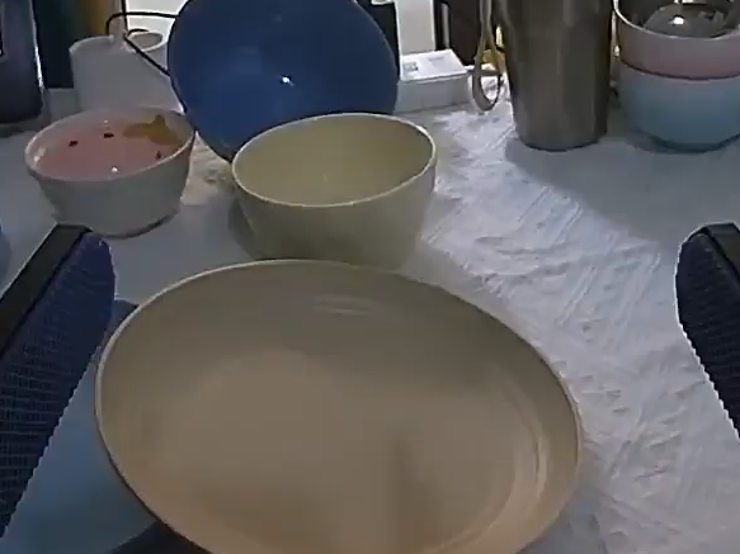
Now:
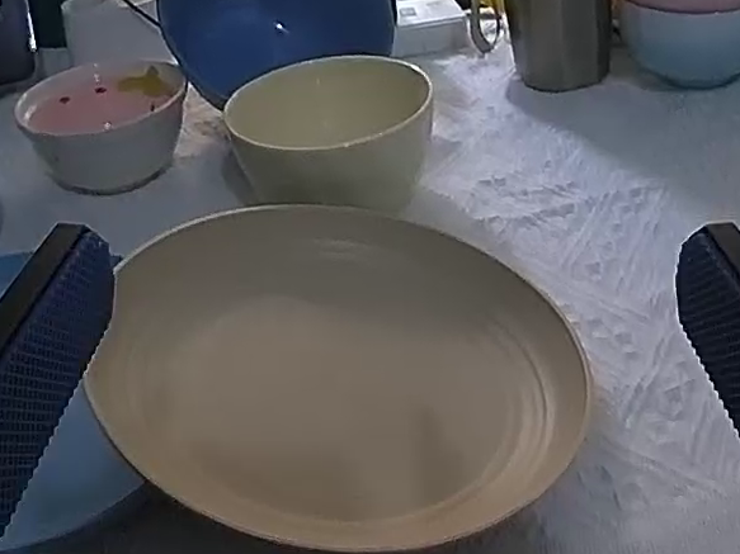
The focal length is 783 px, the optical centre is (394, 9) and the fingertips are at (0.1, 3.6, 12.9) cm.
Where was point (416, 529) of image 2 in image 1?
out of view
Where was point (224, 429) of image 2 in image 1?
[226, 474]
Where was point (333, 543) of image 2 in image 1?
out of view
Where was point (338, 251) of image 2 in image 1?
[337, 306]
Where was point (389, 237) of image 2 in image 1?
[387, 292]
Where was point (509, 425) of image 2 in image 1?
[502, 475]
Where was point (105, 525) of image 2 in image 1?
out of view
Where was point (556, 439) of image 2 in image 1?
[547, 489]
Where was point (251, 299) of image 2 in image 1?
[253, 352]
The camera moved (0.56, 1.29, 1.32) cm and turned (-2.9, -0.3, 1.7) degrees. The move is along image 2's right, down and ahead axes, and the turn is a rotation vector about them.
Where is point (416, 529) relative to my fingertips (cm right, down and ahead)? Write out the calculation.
In image 1: out of view, so can't triangulate
Estimated depth ≈ 21.2 cm
Right of the camera ≈ 0.7 cm
Down from the camera ≈ 16.8 cm
Offset = (right, down, depth) - fingertips = (0.7, 16.8, 21.2) - (0.1, 3.6, 12.9) = (0.6, 13.2, 8.3) cm
Between the fingers? no
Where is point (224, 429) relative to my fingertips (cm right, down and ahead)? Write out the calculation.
In image 1: (226, 474)
Lens distortion: noticeable, but triangulation still works here
Corrected for the turn = (226, 474) rotated by (2.9, 0.3, -1.7) degrees = (248, 426)
Shift in x = 248 - 224 = 24 px
Pixels from centre = 248 - 394 = -146 px
Depth = (focal length · move right - pixels from centre · move ahead) / shift = (783 · 0.56 - (-146) · 1.32) / 24 = (438.48 - (-192.72)) / 24 = 631.2 / 24 = 26.3 cm
Right of the camera ≈ -6.5 cm
Down from the camera ≈ 16.0 cm
Offset = (right, down, depth) - fingertips = (-6.5, 16.0, 26.3) - (0.1, 3.6, 12.9) = (-6.6, 12.4, 13.4) cm
Between the fingers? no
